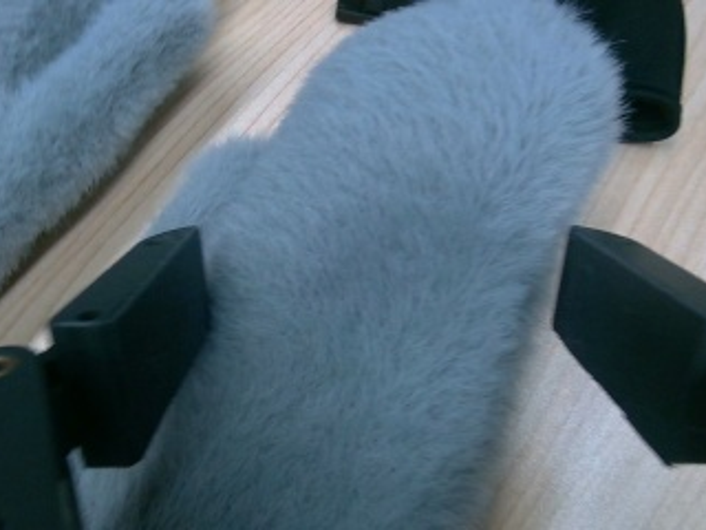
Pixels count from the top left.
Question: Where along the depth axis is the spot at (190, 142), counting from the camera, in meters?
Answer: About 0.148m

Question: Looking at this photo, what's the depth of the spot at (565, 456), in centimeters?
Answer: About 11.3cm

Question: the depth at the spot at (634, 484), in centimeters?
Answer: About 11.0cm

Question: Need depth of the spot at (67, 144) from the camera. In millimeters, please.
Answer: About 125mm

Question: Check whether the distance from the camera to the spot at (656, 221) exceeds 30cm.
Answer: Nope

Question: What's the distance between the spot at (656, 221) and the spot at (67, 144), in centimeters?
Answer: About 16.3cm

